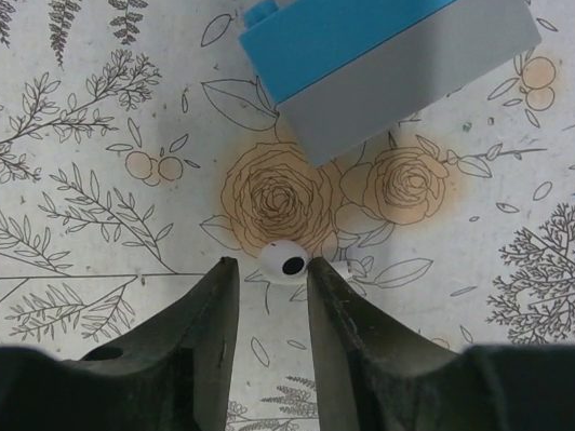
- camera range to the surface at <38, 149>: 0.152 metres.
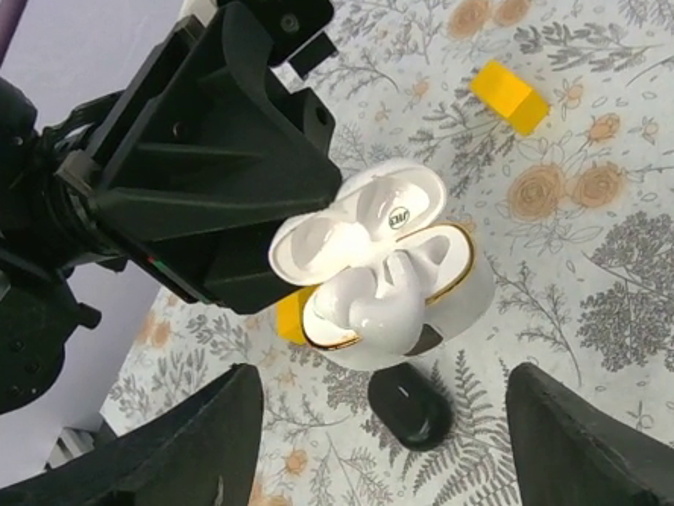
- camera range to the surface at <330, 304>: 0.175 metres.
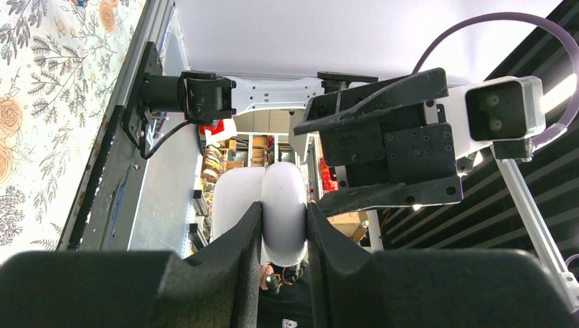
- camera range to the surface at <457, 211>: 3.121 metres.
